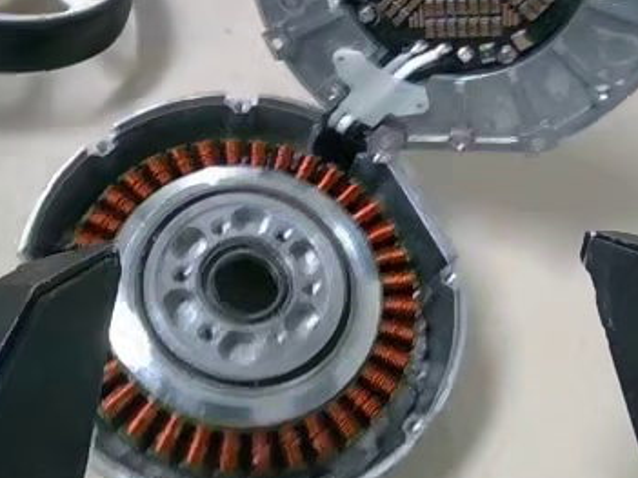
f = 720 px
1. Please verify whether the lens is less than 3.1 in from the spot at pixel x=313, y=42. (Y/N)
N.
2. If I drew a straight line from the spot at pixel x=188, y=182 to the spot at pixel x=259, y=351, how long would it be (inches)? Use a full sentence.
The distance of the spot at pixel x=188, y=182 from the spot at pixel x=259, y=351 is about 1.7 in.
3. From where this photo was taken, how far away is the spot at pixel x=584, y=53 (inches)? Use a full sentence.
The z-distance from the camera to the spot at pixel x=584, y=53 is 6.0 in.
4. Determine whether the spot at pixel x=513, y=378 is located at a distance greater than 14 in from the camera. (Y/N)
N.
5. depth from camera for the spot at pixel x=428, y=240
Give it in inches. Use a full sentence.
Seen from the camera, the spot at pixel x=428, y=240 lies at a depth of 6.6 in.
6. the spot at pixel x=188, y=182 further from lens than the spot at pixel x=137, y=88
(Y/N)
N.
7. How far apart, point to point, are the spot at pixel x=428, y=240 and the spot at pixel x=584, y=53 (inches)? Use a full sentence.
Taking depth into account, the spot at pixel x=428, y=240 and the spot at pixel x=584, y=53 are 2.1 in apart.
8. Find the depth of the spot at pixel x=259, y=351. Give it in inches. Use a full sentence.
The camera depth at the spot at pixel x=259, y=351 is 6.0 in.
